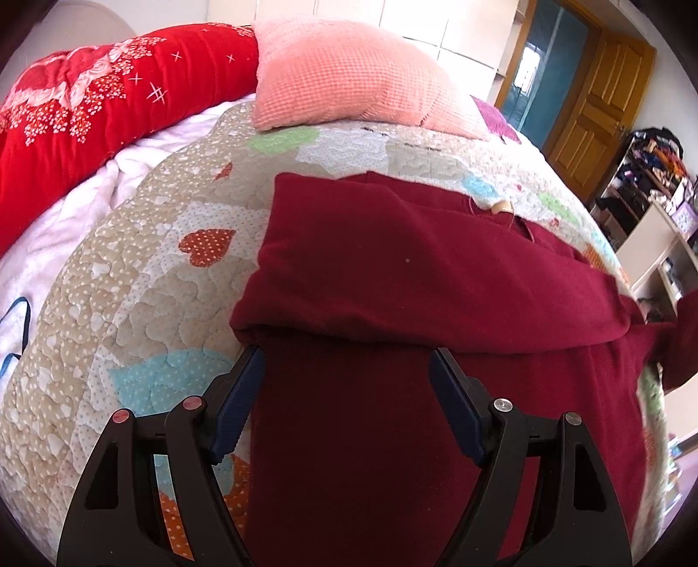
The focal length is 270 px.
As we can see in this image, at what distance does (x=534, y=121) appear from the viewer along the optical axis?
2.025 m

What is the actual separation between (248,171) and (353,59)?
22.2cm

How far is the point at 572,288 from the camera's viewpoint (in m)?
0.184

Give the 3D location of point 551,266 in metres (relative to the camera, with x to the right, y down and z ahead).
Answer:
(0.192, -0.018, 0.197)

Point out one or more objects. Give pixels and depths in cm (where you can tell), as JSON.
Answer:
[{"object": "red blanket", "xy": [100, 100]}, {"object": "pink pillow", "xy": [349, 74], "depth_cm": 27.9}, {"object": "dark red garment", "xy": [419, 271], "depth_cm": 16.4}, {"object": "heart-patterned quilt", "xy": [144, 271], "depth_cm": 16.2}]

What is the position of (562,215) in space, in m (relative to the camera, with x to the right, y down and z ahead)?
(0.347, -0.112, 0.314)

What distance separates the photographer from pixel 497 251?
19.1 centimetres

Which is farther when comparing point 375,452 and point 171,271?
point 171,271

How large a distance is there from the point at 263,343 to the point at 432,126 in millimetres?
449

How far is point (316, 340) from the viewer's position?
13.7cm

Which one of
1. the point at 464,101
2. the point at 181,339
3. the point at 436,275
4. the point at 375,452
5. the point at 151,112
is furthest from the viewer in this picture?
the point at 464,101

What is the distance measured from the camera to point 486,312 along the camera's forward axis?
0.156 m

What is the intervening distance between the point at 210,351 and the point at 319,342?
65 mm

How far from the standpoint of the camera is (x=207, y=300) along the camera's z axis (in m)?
0.158

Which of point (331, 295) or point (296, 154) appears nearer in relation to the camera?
point (331, 295)

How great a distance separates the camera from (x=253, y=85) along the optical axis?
425 millimetres

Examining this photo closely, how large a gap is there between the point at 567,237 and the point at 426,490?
370mm

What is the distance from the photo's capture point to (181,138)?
0.315m
